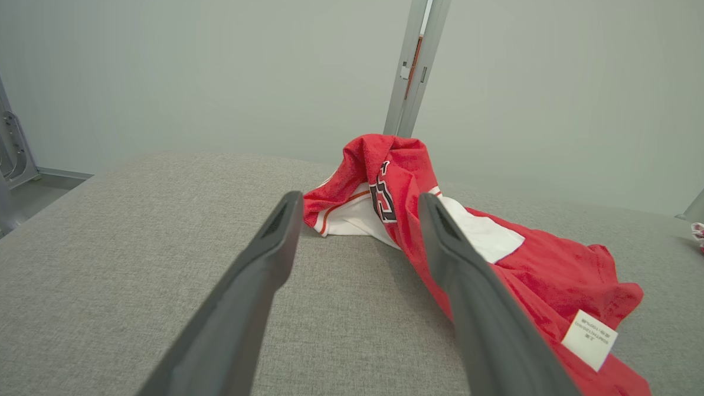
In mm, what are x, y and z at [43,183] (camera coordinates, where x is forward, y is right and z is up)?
(804, -912, 40)

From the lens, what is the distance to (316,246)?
28.0 cm

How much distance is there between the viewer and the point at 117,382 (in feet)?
0.551

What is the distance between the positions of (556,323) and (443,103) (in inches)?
23.21

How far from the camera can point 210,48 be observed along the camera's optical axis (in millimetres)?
627

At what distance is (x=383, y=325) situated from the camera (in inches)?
8.81

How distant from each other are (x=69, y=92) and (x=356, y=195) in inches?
33.28

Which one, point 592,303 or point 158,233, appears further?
point 158,233

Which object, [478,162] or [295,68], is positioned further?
[478,162]

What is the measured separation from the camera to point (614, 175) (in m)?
0.792

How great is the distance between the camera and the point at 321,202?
0.284m

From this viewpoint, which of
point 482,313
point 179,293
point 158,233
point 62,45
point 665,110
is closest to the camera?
point 482,313

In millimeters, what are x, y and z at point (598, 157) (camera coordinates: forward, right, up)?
(762, 669, 111)

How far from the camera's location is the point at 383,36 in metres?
0.614

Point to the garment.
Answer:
[541, 265]

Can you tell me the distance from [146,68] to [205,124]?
17.5 centimetres

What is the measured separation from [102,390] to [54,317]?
0.242 ft

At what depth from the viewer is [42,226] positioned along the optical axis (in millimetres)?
265
